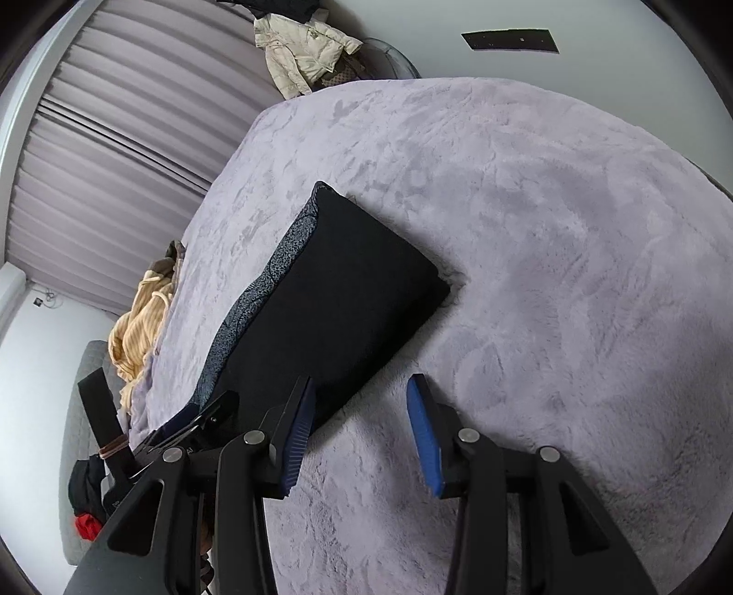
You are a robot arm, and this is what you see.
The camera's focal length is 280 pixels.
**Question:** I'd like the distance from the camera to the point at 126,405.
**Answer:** 77.3 cm

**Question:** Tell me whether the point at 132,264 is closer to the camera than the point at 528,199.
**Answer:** no

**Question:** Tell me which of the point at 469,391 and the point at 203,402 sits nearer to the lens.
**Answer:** the point at 469,391

